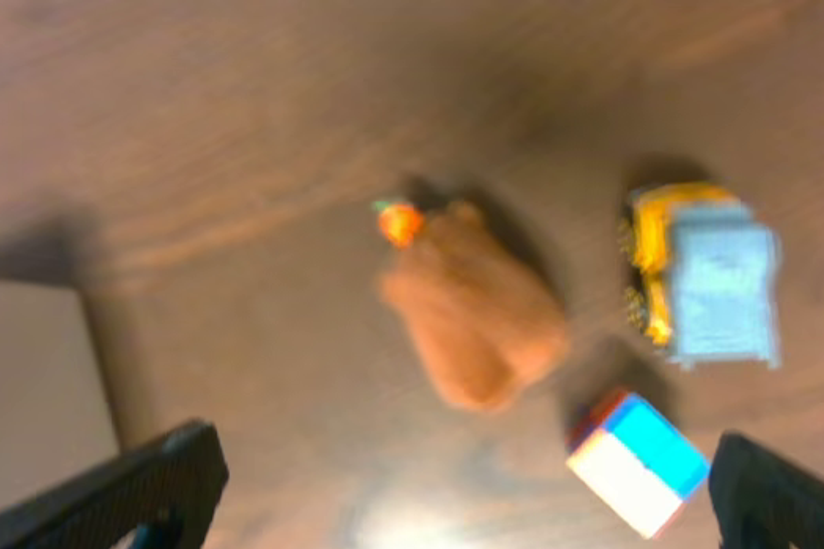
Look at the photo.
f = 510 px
Turn this picture upside down. Is the multicoloured cube at (637, 461) then on the left or right of the brown plush toy? Return JSON. Answer: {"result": "left"}
Turn the picture a quarter turn clockwise: would the brown plush toy be below or above the multicoloured cube at (637, 461)? Return JSON. Answer: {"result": "above"}
If the photo is revealed on screen with an upward wipe, which of the multicoloured cube at (637, 461) or the brown plush toy shows up first? Return JSON. Answer: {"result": "the multicoloured cube"}
Which is safer from a crop that removes the bottom part of the photo, the multicoloured cube at (637, 461) or the brown plush toy? Return JSON. Answer: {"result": "the brown plush toy"}
